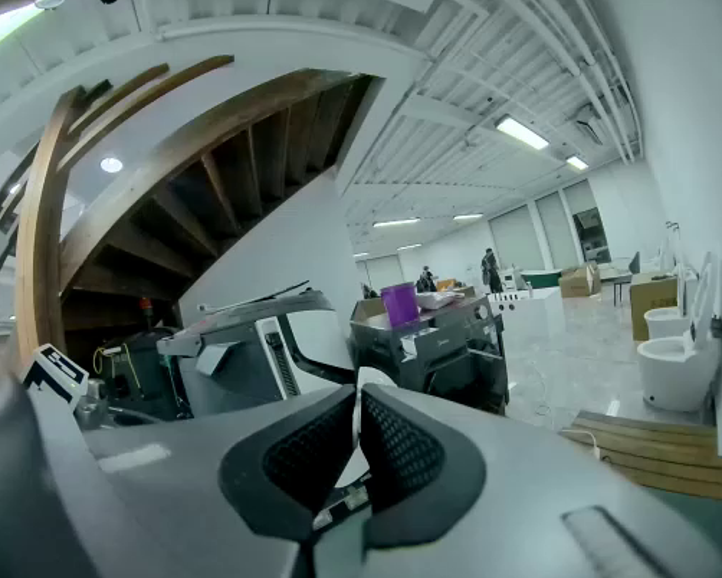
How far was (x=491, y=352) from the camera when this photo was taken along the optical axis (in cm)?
95.7

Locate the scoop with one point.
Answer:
(361,375)

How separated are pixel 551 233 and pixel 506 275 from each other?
5.261ft

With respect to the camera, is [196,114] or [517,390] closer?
[196,114]

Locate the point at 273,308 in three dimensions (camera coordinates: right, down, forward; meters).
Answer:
(-0.321, 0.073, 0.770)

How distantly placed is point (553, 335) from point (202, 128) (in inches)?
166.04

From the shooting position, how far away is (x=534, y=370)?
195.4cm

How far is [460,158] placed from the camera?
2822 mm

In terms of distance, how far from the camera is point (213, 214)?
130.3 cm

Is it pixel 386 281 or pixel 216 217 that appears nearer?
pixel 216 217

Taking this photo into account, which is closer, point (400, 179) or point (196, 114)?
point (196, 114)

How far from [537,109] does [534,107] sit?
8.6 centimetres

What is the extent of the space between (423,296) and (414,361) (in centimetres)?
37.0

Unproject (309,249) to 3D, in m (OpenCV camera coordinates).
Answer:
(-0.523, -0.403, 2.163)

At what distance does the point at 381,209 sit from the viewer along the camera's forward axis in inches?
163.88

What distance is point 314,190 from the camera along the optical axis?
220.2 cm

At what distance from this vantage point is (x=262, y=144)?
1.195m

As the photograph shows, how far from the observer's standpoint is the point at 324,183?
226.4 centimetres
